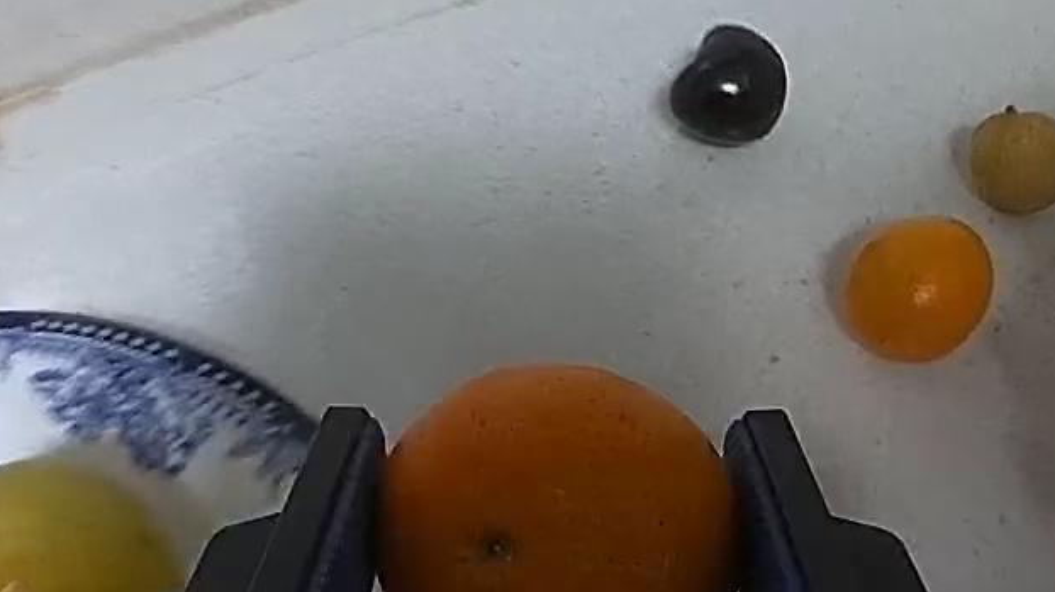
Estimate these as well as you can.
Which statement about distance from the camera is true: the orange located at 550,516 is nearer or the dark fruit located at 730,95 is nearer?
=> the orange is nearer
Which way would a fan aimed from the orange located at 550,516 at the dark fruit located at 730,95 push the air, right or left as seen by the camera?
=> right
If I put my fingers on the left side of the orange located at 550,516, from the camera's view, are they between the orange located at 550,516 and the dark fruit located at 730,95?
=> no
